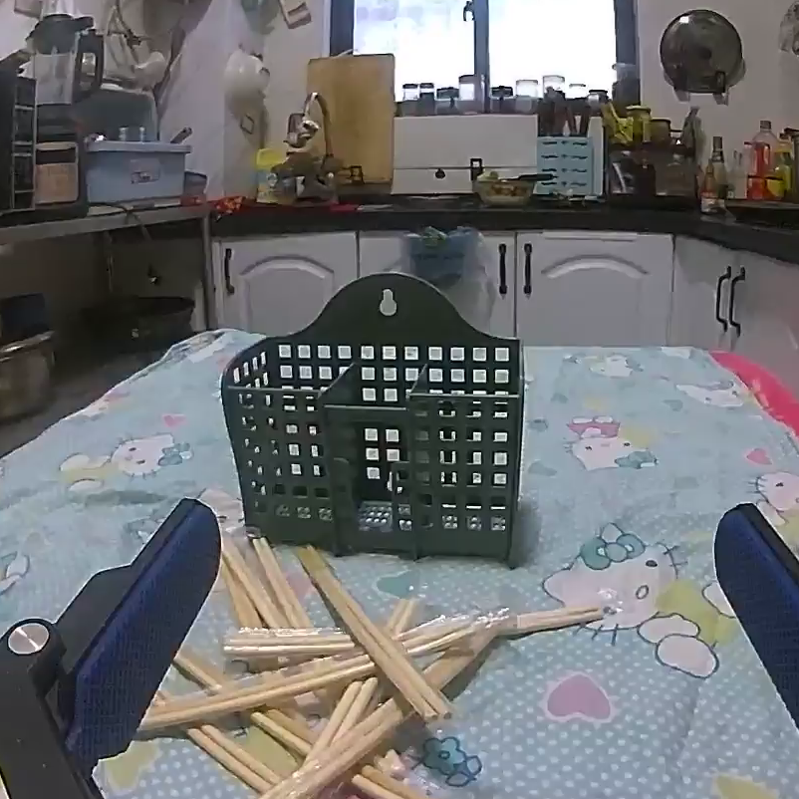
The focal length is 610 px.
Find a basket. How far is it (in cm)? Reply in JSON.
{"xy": [376, 425], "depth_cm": 35.0}
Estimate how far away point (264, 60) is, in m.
1.995
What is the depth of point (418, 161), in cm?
206.4
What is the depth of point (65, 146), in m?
0.983
